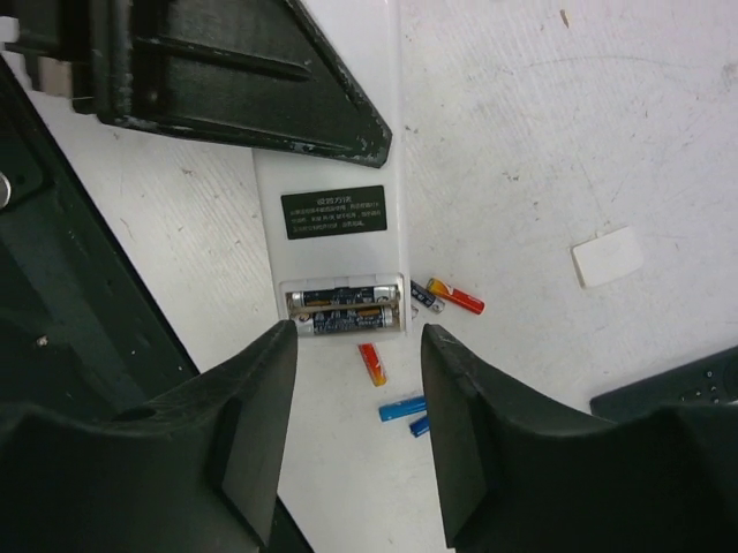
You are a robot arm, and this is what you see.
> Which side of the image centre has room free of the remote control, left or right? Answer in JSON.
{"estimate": "left"}
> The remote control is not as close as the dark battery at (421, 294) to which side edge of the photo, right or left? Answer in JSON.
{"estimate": "left"}
